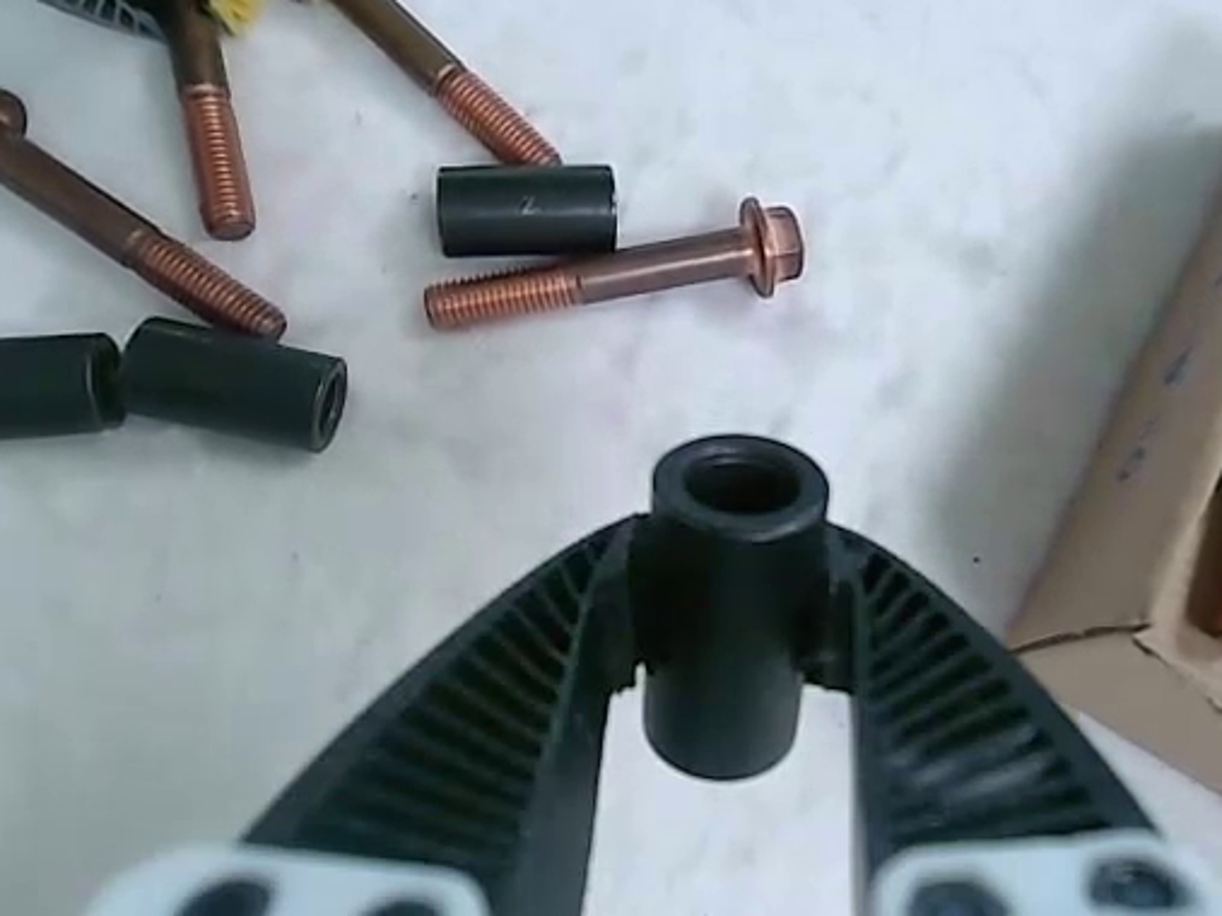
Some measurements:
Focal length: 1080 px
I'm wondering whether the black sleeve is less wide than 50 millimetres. Yes.
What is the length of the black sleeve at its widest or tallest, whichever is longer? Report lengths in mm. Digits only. 42
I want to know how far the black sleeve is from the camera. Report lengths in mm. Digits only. 123
